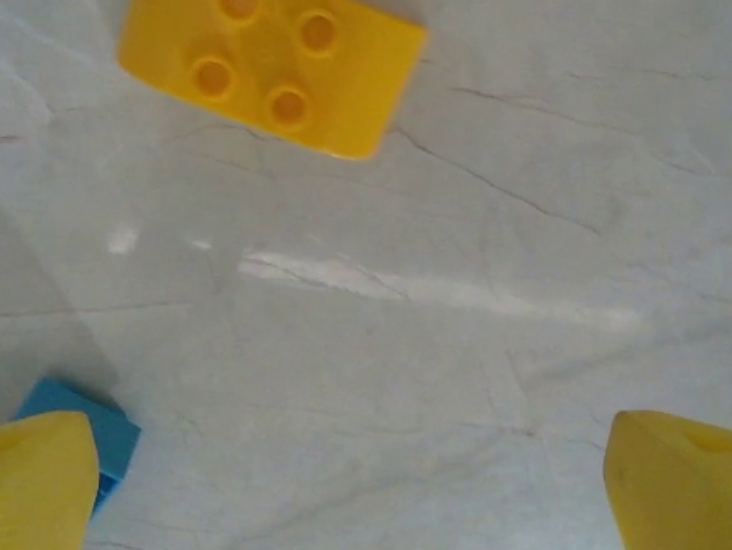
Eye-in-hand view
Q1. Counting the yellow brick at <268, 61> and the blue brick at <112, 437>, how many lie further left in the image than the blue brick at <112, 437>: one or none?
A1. none

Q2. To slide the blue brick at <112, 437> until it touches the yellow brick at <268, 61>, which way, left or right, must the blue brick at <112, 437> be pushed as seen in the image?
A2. right

